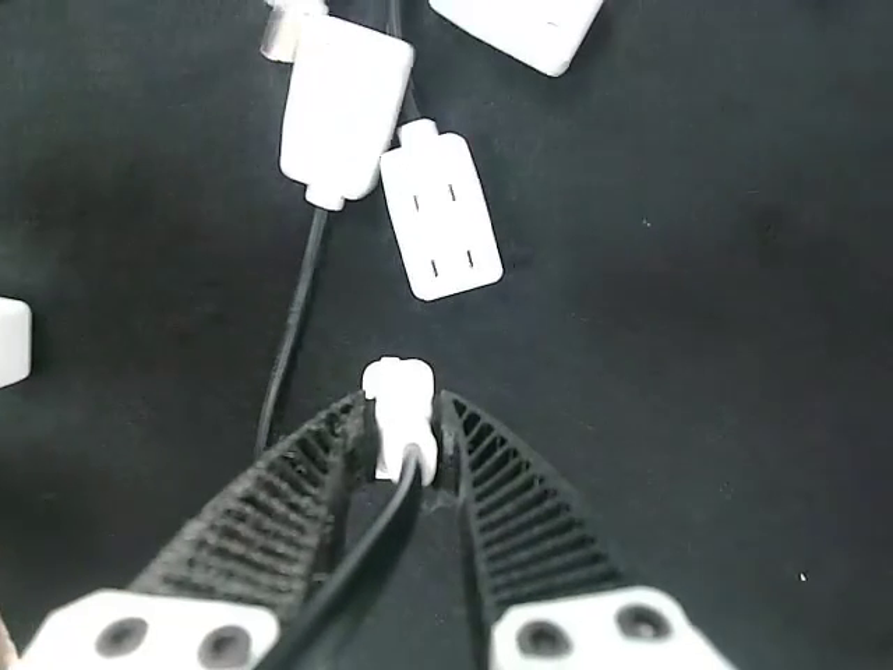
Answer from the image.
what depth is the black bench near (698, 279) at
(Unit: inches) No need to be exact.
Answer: It's roughly 9in from the lens.
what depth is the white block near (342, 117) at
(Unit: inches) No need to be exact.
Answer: It's roughly 8in from the lens.
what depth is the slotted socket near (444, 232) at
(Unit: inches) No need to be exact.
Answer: It's roughly 8in from the lens.
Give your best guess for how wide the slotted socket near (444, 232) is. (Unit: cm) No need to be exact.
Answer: About 3cm across.
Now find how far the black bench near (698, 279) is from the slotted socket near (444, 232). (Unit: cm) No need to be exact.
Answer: It's about 9cm.
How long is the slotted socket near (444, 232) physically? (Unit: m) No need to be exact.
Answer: 0.06m or so.
